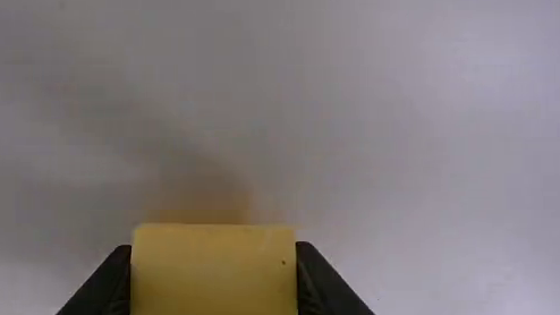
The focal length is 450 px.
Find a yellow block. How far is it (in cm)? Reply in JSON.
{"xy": [193, 313], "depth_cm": 6.4}
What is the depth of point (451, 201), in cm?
12.0
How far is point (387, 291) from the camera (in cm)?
13.3
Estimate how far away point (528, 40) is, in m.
0.100
